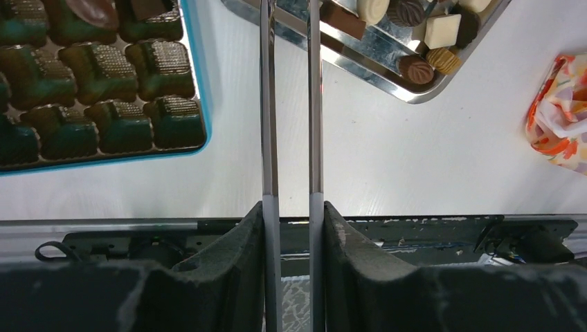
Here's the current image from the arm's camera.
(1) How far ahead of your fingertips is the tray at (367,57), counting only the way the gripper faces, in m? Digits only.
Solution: 0.189
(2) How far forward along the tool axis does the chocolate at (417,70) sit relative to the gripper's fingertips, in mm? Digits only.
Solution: 180
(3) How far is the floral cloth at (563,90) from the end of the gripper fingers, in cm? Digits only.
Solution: 36.6
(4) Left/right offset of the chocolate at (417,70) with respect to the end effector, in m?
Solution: right: 0.121
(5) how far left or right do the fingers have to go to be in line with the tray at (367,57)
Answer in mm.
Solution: right: 72
